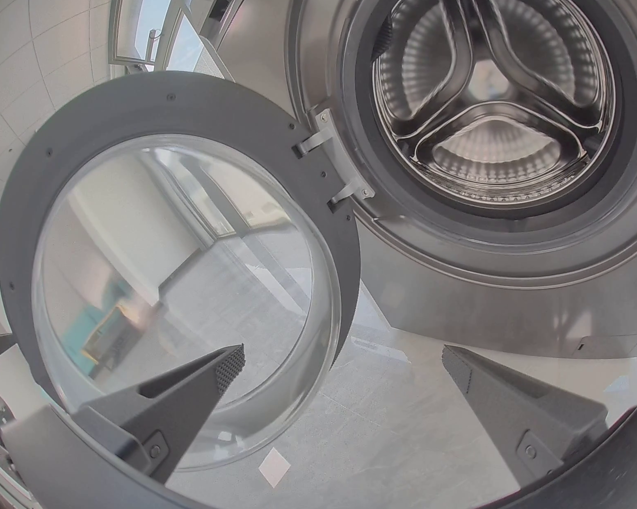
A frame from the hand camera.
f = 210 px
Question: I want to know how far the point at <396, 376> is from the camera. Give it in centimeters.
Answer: 44.9

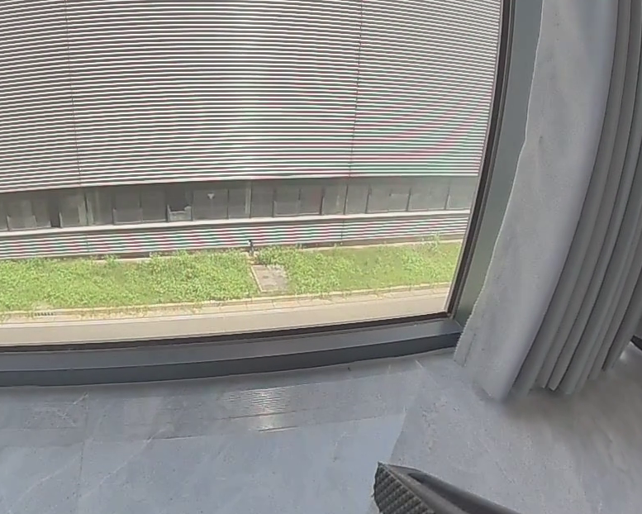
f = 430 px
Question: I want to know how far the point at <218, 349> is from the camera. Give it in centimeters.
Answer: 97.5

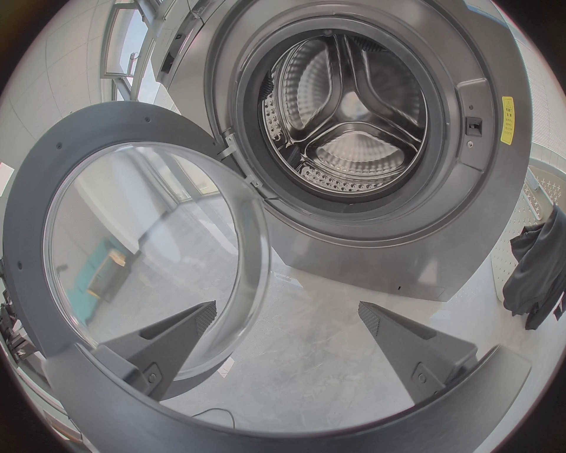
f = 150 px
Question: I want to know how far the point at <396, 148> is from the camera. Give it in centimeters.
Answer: 35.8

